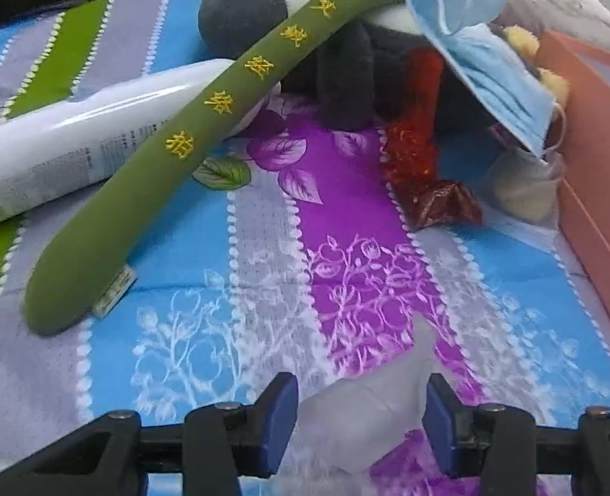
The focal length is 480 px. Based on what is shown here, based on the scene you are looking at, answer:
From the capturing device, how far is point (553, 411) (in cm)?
22.8

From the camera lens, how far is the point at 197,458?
0.261ft

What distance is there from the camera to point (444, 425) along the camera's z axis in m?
0.107

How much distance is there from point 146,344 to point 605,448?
0.205 metres

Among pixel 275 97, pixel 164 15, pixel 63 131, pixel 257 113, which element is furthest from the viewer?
pixel 164 15

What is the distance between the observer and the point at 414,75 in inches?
12.49

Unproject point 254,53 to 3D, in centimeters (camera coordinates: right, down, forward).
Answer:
(-3.4, -12.2, 28.6)

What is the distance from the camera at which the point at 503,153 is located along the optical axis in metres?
0.376

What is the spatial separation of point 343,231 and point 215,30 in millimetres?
207

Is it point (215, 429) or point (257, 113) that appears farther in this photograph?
point (257, 113)

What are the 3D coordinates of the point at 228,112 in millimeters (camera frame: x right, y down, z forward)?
(-45, -79, 272)

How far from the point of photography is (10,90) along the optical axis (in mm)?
336

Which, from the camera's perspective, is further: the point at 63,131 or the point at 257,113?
the point at 257,113

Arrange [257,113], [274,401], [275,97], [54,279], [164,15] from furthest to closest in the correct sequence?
1. [164,15]
2. [275,97]
3. [257,113]
4. [54,279]
5. [274,401]

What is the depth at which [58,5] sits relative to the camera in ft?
1.455

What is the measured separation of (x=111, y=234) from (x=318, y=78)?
0.205 m

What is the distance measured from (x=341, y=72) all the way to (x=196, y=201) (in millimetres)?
151

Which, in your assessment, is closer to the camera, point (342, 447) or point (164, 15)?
point (342, 447)

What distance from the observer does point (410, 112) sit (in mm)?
326

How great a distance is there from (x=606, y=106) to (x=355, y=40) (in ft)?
0.650

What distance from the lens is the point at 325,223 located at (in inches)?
11.93

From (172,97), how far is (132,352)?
0.159 m

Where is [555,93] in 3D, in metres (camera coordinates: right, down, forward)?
(0.195, -0.126, 0.333)
